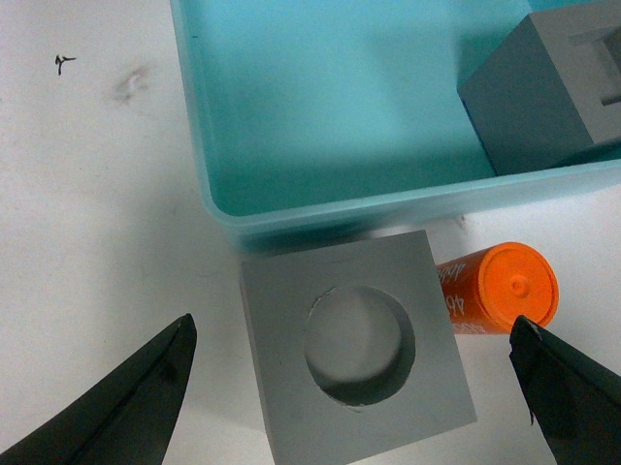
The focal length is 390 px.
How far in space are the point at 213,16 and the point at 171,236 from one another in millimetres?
165

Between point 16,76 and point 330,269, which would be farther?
point 16,76

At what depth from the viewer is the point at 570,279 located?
282 mm

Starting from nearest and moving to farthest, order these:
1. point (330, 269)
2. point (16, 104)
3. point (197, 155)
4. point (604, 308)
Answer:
point (197, 155) < point (330, 269) < point (16, 104) < point (604, 308)

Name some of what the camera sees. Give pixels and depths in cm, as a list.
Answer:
- round-recess cube (358,347): 16.9 cm
- box (330,116): 27.8 cm
- cylinder (500,292): 18.5 cm

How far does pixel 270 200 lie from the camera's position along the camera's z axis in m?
0.254

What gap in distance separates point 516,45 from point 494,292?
163mm

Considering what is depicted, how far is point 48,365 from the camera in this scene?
21.1 centimetres

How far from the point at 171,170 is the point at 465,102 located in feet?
0.732

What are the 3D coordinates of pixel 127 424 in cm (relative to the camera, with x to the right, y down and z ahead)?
(-3.4, 3.4, 7.1)

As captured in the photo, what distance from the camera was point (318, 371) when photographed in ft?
0.525

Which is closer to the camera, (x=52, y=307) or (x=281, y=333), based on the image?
(x=281, y=333)

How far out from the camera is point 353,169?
270 mm

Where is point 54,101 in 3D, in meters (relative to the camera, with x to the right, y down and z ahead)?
(-0.164, -0.088, 0.247)

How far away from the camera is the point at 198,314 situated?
0.760 ft

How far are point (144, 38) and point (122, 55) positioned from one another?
20mm

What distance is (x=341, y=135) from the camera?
10.85 inches

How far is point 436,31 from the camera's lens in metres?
0.316
